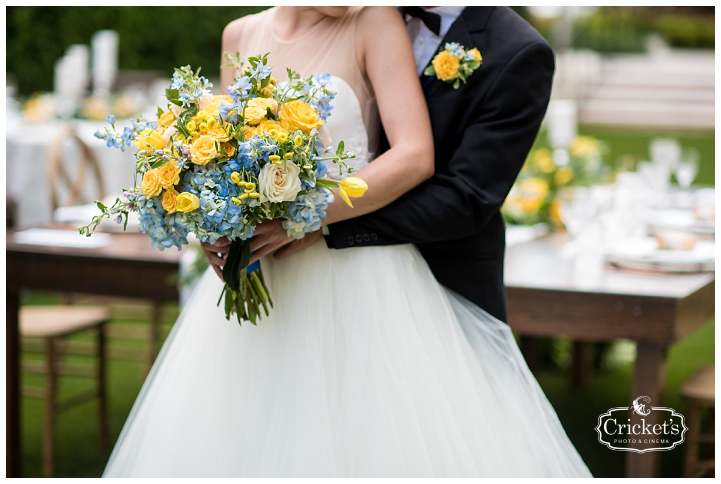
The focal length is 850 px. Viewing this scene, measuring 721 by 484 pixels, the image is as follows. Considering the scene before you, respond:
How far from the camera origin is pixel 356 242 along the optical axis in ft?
5.97

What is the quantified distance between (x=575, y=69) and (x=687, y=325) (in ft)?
50.3

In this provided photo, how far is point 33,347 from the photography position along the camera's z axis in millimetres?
4547

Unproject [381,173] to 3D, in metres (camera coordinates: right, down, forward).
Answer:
(0.04, -0.14, 1.76)

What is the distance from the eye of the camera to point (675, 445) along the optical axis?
3590mm

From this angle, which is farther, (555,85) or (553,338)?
(555,85)

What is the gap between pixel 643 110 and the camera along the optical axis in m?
17.2

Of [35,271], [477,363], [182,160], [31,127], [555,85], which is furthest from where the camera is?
[555,85]

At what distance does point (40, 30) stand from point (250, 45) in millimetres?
10060

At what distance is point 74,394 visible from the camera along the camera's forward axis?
4.47 meters

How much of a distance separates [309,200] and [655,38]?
25.7 m

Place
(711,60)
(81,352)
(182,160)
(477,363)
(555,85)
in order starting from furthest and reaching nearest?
(711,60)
(555,85)
(81,352)
(477,363)
(182,160)

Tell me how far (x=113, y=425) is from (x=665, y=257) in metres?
2.58

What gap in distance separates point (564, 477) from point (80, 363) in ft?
12.3

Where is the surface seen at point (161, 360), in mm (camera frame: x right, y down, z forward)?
(-509, 303, 2158)

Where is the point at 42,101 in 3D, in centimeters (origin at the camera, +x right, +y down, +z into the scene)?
(-251, -111, 668)

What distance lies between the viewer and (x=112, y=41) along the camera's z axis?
22.1 ft

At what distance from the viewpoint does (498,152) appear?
1.83 meters

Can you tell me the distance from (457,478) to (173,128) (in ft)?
2.98

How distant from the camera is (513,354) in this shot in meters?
1.95

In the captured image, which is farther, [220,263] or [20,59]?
[20,59]

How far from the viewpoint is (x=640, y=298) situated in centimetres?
247
